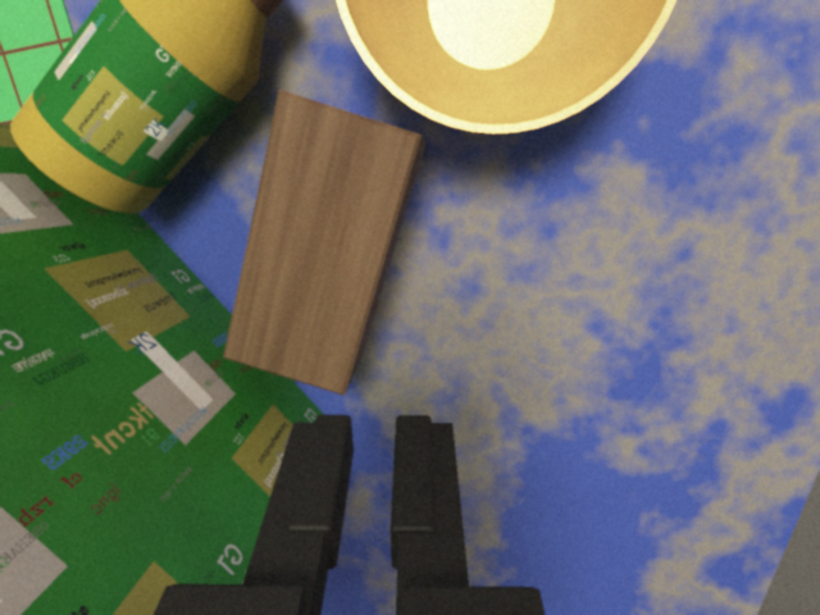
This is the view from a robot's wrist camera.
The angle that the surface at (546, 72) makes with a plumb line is 43°.
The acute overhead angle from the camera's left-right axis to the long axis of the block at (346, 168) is 73°.
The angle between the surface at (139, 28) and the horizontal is 1°.
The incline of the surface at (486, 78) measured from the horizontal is 40°.
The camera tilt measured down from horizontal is 74°.
